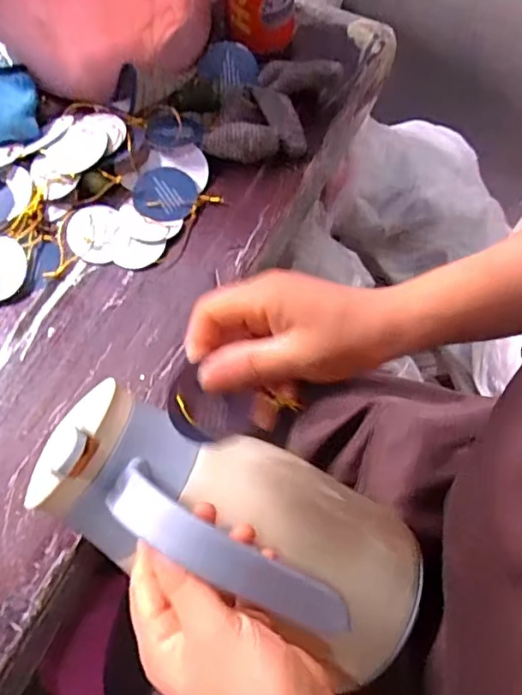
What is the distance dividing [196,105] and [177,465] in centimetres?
35.4

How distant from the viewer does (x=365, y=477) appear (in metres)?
0.48

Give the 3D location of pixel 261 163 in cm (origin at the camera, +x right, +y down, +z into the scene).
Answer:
(0.3, -15.8, 51.3)

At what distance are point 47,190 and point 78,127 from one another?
0.06 metres

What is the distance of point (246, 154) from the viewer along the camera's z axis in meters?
0.51

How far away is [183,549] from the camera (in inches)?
10.33

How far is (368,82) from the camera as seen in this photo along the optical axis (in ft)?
1.84

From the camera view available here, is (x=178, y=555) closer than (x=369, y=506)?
Yes

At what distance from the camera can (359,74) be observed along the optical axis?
565 mm

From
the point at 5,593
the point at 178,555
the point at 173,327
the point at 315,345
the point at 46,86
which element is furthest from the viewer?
the point at 46,86

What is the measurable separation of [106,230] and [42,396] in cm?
14.8

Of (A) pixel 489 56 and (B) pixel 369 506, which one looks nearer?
(B) pixel 369 506

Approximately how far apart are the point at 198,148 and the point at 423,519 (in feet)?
1.19

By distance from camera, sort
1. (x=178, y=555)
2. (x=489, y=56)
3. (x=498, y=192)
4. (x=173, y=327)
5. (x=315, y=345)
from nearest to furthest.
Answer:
(x=178, y=555), (x=315, y=345), (x=173, y=327), (x=498, y=192), (x=489, y=56)

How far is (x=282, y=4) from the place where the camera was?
1.740 feet

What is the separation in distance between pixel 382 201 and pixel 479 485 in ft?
1.53

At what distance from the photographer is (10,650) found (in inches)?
13.90

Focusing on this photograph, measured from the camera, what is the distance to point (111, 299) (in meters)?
0.46

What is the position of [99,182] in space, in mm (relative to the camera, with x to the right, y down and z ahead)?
(-130, -132, 491)

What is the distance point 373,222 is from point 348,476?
353 millimetres

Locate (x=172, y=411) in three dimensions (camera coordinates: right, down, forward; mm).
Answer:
(-46, 36, 303)

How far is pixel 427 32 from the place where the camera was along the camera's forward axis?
1.60m

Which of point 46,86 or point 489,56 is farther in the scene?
point 489,56
